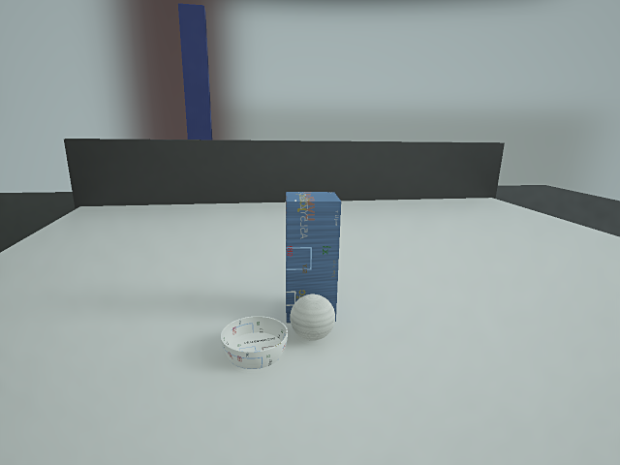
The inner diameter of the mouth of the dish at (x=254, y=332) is 0.06 meters.
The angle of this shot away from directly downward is 73 deg.
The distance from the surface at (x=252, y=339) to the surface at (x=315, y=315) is 0.06 meters.
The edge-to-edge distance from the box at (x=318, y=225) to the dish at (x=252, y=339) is 0.03 meters.
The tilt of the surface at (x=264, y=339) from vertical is 90 deg.
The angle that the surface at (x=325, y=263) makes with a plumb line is 0 deg.
